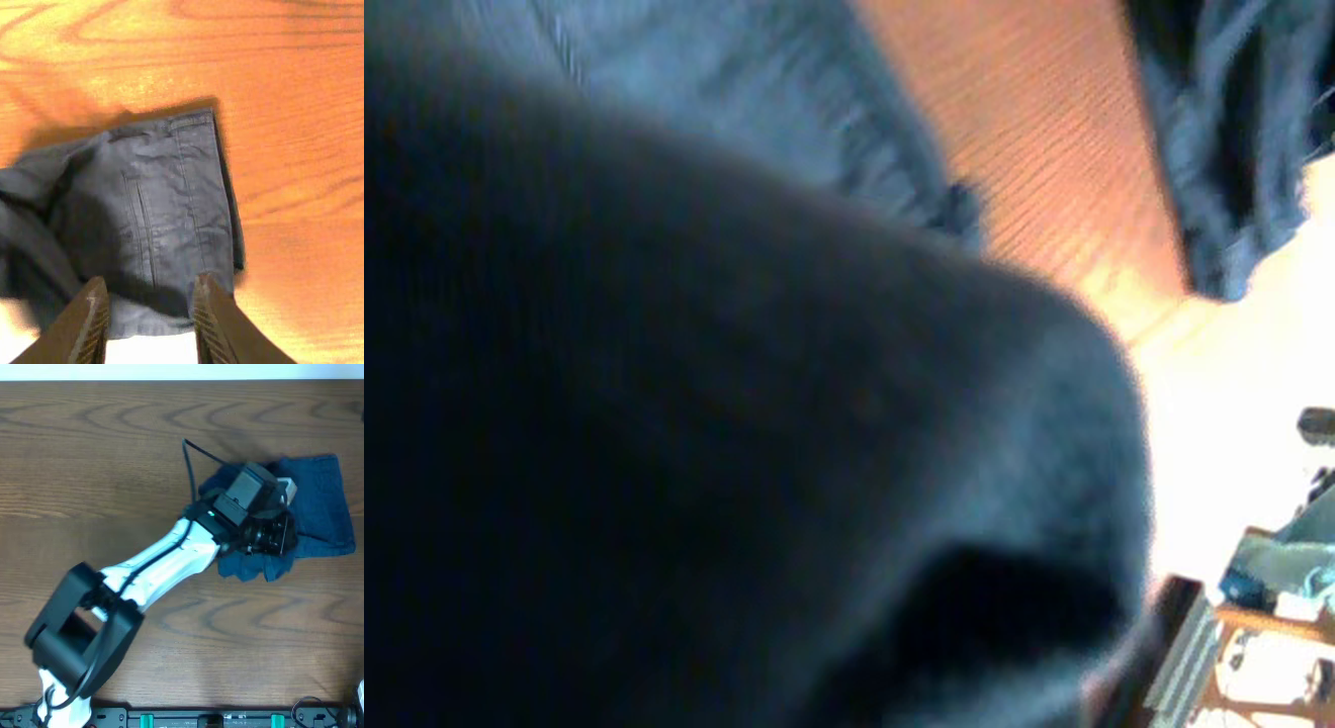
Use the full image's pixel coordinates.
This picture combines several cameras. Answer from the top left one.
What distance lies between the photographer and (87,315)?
0.071 m

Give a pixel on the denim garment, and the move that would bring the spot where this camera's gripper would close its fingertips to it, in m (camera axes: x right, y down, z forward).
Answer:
[152, 202], offset (-0.027, -0.010, 0.299)

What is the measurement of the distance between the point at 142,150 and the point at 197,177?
0.072 metres

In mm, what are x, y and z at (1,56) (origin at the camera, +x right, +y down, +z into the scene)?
(-233, -163, 399)

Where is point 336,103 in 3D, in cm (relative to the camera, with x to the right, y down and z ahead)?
(16.9, -8.7, 37.9)

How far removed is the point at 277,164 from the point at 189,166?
0.099m

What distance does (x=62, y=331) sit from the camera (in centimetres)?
6.3

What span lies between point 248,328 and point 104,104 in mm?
366

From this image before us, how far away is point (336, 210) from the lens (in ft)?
1.256

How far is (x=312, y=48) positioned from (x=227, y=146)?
0.463 feet

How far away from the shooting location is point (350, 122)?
379 mm

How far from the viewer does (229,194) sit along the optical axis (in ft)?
1.276

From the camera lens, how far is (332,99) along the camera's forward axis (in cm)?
37.9

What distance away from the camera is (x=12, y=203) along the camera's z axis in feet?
1.221

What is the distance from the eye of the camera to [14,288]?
13.78 inches
